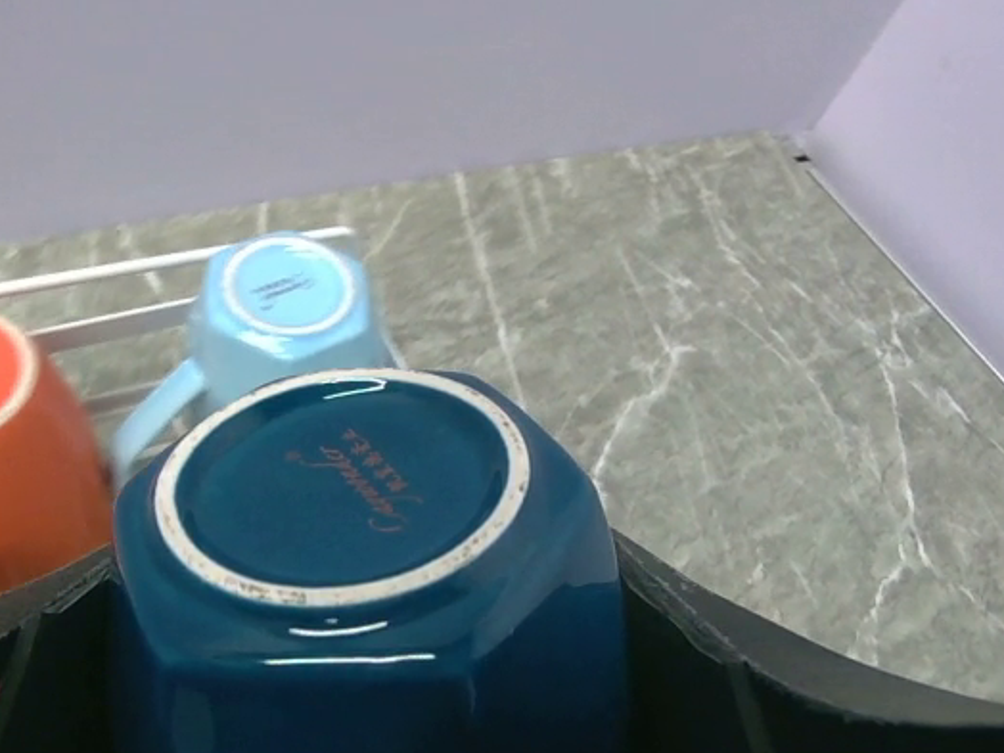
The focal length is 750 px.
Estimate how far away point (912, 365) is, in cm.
55.3
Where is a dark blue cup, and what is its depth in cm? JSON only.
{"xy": [370, 665], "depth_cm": 8.8}
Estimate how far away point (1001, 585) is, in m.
0.463
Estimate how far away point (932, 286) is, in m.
0.640
